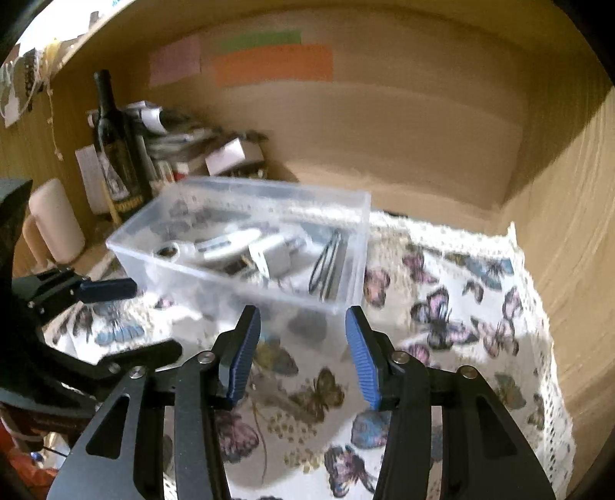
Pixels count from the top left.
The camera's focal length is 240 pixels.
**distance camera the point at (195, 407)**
That's 5.2 cm.

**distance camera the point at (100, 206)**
That's 35.7 cm.

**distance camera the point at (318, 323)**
That's 15.8 cm.

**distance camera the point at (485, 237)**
That's 27.7 cm.

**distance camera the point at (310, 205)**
That's 32.5 cm.

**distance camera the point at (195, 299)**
That's 19.8 cm.

